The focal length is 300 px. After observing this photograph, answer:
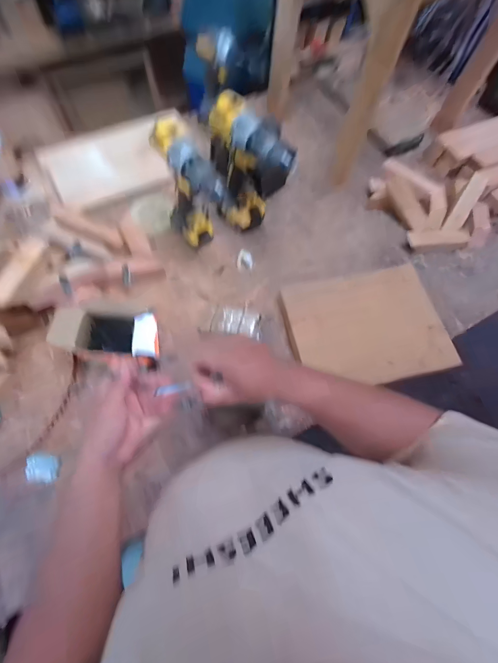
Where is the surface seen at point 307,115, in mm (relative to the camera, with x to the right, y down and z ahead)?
(197, -729, 1050)

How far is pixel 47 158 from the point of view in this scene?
2.561 feet

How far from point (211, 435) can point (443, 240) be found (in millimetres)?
759

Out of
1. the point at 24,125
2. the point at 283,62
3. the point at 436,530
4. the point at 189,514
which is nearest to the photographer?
the point at 436,530

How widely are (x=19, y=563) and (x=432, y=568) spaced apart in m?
0.616

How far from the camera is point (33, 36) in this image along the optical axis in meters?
1.292

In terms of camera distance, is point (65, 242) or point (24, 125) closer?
point (65, 242)

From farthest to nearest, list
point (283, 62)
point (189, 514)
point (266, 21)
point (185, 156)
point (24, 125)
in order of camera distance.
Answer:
point (24, 125) > point (266, 21) > point (283, 62) > point (185, 156) > point (189, 514)

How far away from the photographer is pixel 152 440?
566mm

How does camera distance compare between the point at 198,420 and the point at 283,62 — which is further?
the point at 283,62

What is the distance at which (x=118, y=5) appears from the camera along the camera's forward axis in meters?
1.304

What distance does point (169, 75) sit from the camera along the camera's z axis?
1.611 meters

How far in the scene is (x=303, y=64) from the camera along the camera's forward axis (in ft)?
3.697

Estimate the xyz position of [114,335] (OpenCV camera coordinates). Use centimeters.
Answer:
(-27.9, 1.0, 62.5)

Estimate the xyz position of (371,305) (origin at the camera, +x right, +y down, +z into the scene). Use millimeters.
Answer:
(275, -57, 691)

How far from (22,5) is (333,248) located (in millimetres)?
1586

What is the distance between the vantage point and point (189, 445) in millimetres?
577

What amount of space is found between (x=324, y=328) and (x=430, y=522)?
48.7cm

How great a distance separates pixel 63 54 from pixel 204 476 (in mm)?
1919

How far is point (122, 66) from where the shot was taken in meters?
1.524

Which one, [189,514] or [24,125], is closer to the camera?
[189,514]

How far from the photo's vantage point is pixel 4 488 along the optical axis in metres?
0.521

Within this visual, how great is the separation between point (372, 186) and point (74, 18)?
4.872ft
